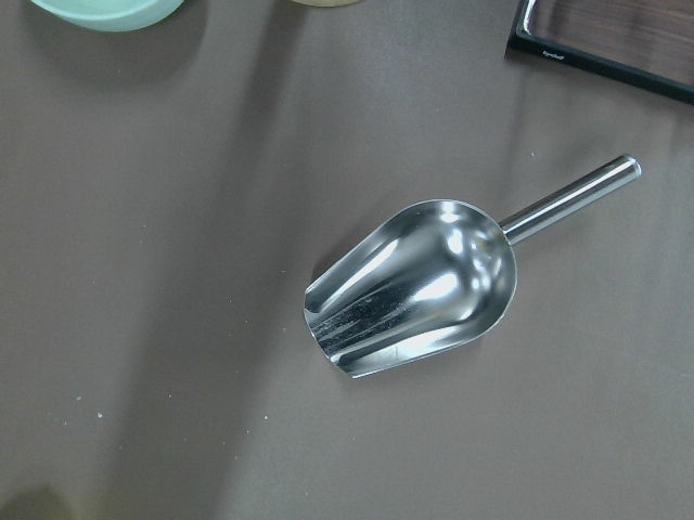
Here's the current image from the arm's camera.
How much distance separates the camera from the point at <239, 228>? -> It's roughly 14.4 in from the lens.
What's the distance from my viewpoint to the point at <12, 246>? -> The point at <12, 246> sits about 14.2 in away.
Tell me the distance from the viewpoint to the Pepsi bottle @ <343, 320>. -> The camera can't see the Pepsi bottle from here.
